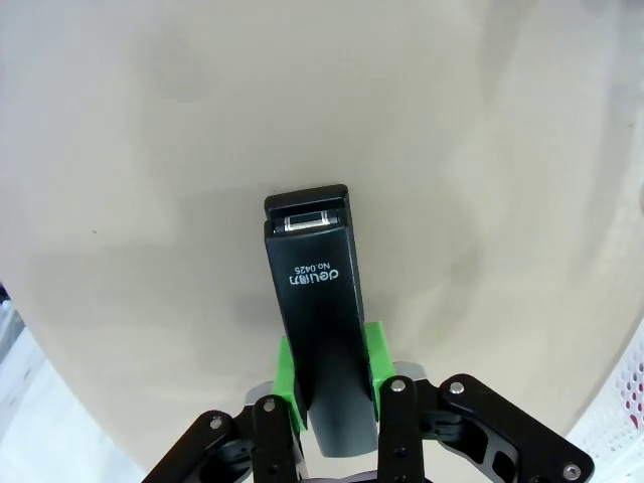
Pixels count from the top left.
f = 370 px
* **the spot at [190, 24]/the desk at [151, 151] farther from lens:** The desk at [151, 151]
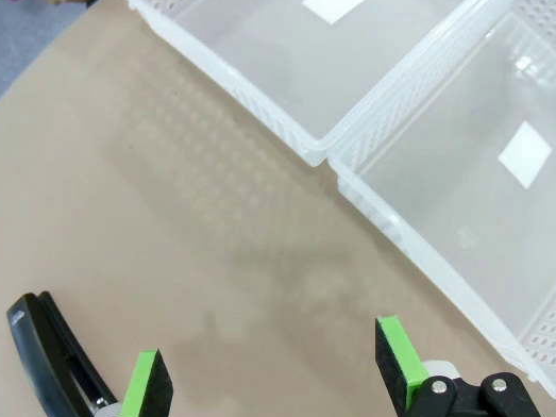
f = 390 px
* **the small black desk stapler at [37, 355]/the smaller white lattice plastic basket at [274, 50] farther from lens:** The smaller white lattice plastic basket
